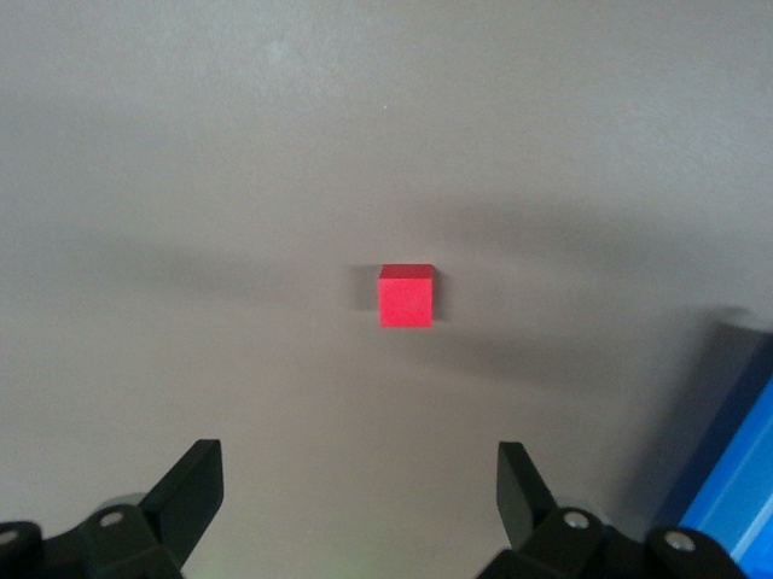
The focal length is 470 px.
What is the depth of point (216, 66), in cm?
30.1
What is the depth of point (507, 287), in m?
0.333
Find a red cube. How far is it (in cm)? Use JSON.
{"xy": [404, 284], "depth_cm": 30.4}
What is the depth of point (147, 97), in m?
0.310
